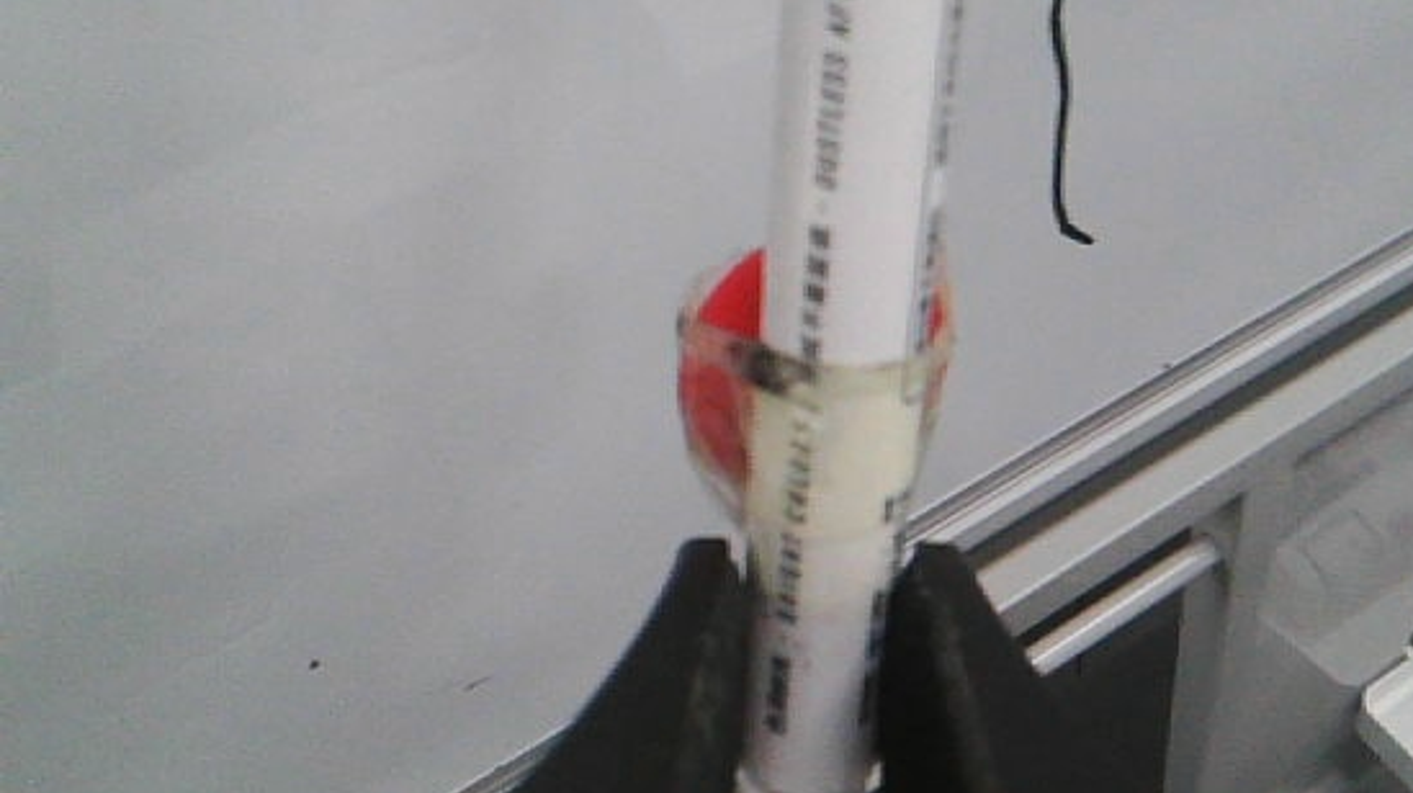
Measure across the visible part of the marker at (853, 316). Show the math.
Actual size: about 1.4 cm
Edge pixels: (764, 309), (930, 323)
Apparent size = sqrt((930 - 764)^2 + (323 - 309)^2) = 167 px
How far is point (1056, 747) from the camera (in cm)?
8.1
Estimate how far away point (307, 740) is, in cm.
23.7
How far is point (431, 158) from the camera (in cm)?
18.1
